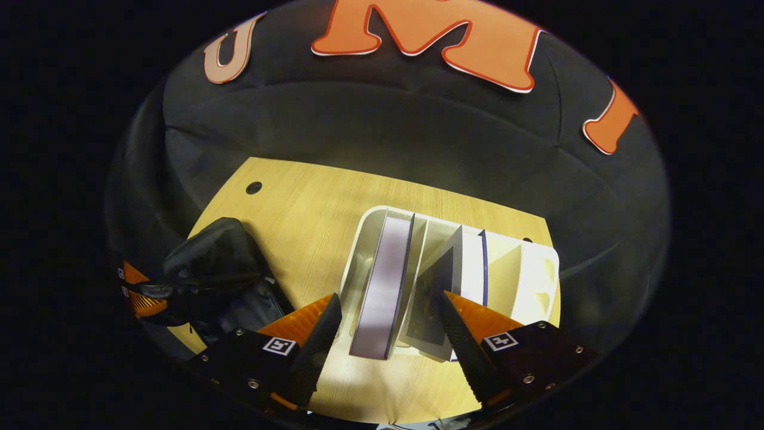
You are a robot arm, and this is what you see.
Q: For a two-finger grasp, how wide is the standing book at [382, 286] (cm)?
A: Approximately 2.9 cm.
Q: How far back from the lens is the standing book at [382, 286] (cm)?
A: About 14.9 cm.
